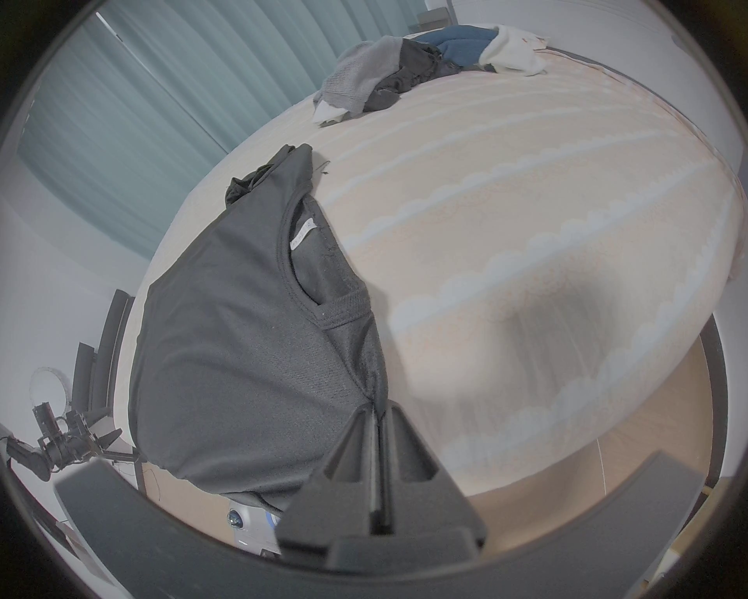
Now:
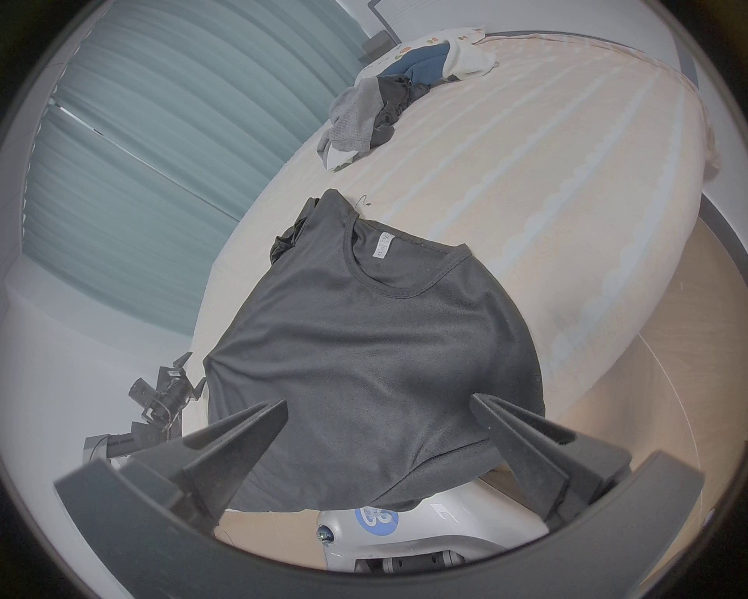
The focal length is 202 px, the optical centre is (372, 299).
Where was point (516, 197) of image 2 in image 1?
[493, 217]
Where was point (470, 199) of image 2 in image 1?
[435, 200]
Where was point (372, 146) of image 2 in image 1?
[366, 109]
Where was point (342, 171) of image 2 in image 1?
[327, 127]
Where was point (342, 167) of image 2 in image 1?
[328, 123]
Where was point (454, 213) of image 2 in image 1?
[406, 212]
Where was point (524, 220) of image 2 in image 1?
[489, 253]
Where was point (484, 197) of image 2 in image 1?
[453, 203]
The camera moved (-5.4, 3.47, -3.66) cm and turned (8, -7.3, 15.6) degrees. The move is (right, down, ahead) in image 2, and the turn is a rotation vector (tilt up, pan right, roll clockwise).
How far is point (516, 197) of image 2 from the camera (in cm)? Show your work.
Match in image 1: (493, 217)
Lens distortion: too large to triangulate
Estimated depth: about 15.1 cm
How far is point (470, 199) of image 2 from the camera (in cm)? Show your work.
Match in image 1: (435, 200)
Lens distortion: too large to triangulate
Estimated depth: about 18.2 cm
